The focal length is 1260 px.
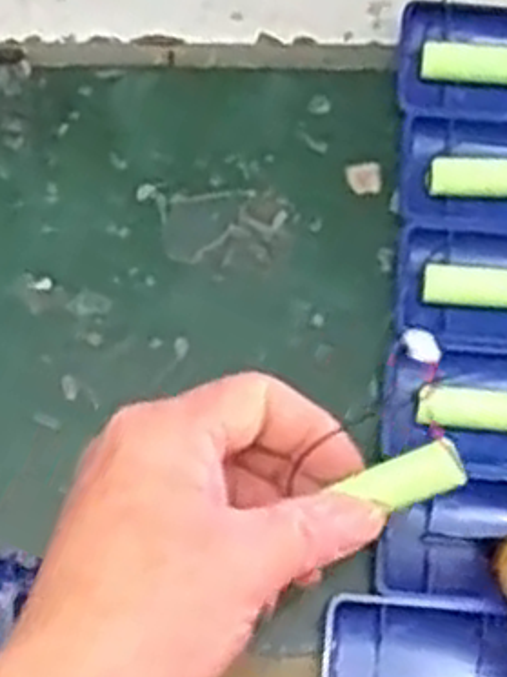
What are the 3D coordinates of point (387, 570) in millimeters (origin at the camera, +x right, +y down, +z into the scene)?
(46, 79, 428)

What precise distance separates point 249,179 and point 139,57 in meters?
0.068

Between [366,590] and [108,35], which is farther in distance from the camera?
[108,35]

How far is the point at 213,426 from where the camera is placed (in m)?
0.343

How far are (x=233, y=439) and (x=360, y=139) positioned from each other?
0.173 meters

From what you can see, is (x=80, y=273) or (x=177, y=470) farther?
(x=80, y=273)

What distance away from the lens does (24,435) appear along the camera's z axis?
1.459 feet

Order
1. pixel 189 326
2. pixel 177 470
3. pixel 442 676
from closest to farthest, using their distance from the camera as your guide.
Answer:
pixel 177 470
pixel 442 676
pixel 189 326

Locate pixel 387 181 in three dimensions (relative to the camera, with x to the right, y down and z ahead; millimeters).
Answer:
(51, -59, 477)

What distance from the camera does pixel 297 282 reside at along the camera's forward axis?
46.4 cm

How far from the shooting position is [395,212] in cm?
47.2

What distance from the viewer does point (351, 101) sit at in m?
0.488

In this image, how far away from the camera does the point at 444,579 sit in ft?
1.411

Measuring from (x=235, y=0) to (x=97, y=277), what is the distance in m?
0.124

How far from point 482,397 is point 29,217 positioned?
0.178 metres

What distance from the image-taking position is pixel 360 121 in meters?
0.487

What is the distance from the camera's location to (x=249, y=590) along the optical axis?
1.076 ft

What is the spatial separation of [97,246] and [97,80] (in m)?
0.068

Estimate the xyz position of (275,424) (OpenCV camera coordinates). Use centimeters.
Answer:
(0.6, 2.5, 36.3)

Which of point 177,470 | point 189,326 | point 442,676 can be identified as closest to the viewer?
point 177,470

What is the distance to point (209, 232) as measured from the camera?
47.0 cm

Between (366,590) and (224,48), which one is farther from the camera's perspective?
(224,48)

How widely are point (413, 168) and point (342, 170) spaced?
0.091 ft
